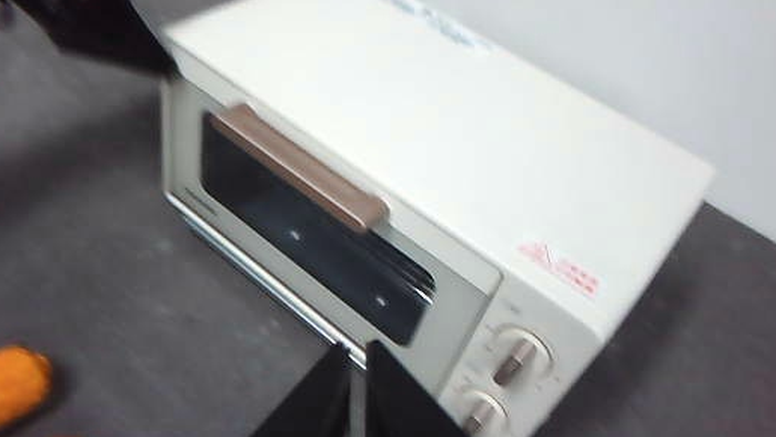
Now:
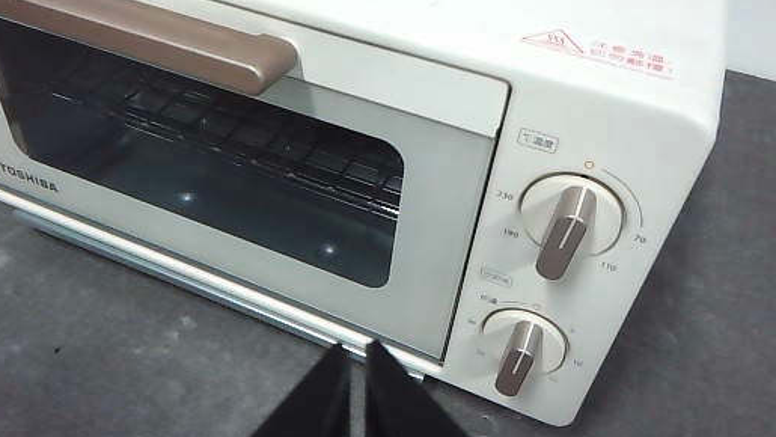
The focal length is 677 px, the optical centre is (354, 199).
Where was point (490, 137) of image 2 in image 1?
[486, 296]
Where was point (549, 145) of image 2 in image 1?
[516, 312]
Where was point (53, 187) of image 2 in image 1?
[213, 212]
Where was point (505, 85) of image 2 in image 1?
[500, 274]
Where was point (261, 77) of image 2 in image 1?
[364, 226]
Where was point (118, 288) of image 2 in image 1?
[234, 287]
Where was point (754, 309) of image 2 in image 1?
[672, 432]
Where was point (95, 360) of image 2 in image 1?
[212, 334]
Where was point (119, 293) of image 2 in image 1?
[235, 290]
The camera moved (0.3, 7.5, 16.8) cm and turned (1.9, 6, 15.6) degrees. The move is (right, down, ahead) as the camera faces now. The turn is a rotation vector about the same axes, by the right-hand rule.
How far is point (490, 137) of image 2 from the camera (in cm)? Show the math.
Same point in image 1: (486, 296)
Lens distortion: small
Without the rotation = (486, 296) rotated by (-1.9, -6, -15.6) degrees = (439, 288)
Parallax in y = 288 - 137 = 151 px
Pixels from centre = 288 - 199 = 89 px
Depth = (focal length * move down - pixels from centre * move ahead) / parallax = (677 * 7.5 - 89 * 16.8) / 151 = (5077.5 - 1495.2) / 151 = 3582.3 / 151 = 23.7 cm
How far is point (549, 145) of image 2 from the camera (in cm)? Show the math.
Same point in image 1: (516, 312)
Lens distortion: small
Without the rotation = (516, 312) rotated by (-1.9, -6, -15.6) degrees = (471, 295)
Parallax in y = 295 - 145 = 150 px
Pixels from centre = 295 - 199 = 96 px
Depth = (focal length * move down - pixels from centre * move ahead) / parallax = (677 * 7.5 - 96 * 16.8) / 150 = (5077.5 - 1612.8) / 150 = 3464.7 / 150 = 23.1 cm
